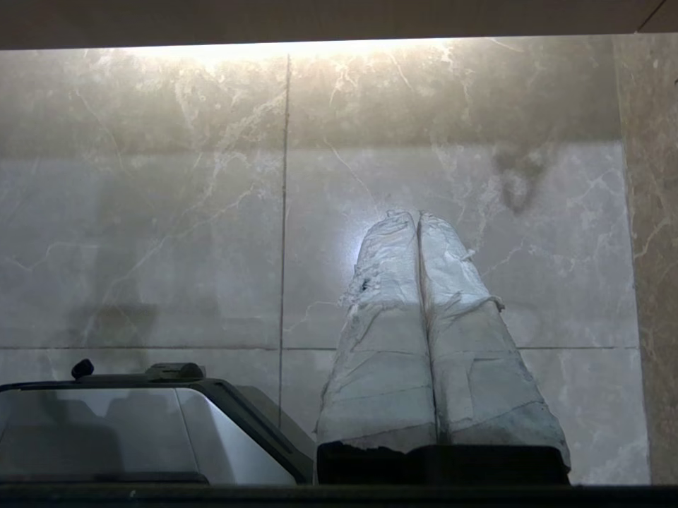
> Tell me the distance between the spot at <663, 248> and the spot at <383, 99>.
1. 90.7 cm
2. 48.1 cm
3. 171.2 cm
2. 48.1 cm
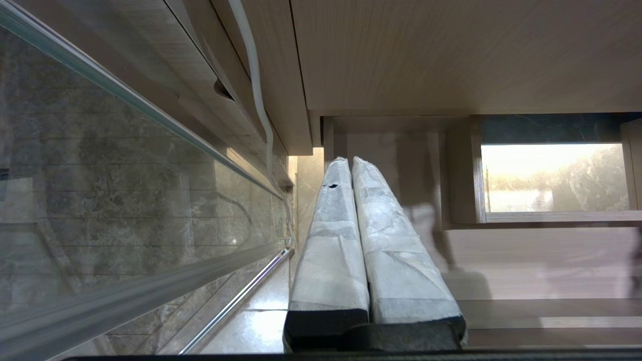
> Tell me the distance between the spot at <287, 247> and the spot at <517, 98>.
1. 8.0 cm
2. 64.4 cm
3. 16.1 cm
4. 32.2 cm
2. 64.4 cm
